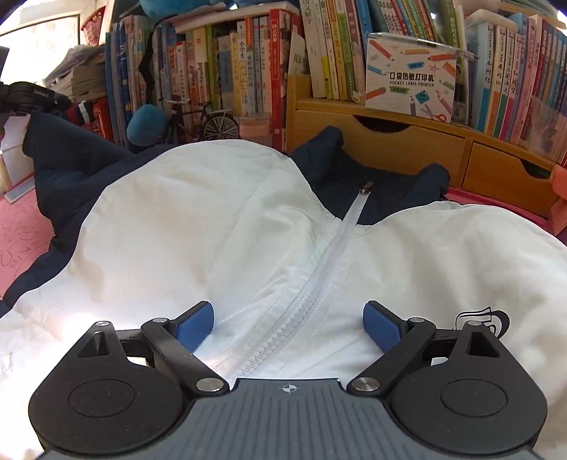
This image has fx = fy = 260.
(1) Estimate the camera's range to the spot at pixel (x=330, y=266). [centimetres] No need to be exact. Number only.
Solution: 16
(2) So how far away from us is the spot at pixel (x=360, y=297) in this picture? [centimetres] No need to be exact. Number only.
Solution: 14
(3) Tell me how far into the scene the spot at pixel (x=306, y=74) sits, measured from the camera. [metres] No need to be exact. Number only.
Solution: 0.35
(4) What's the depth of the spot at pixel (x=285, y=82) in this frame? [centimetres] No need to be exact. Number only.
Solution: 31
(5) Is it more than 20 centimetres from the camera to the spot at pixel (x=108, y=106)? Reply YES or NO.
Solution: YES
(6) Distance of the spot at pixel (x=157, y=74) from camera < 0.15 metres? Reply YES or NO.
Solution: NO
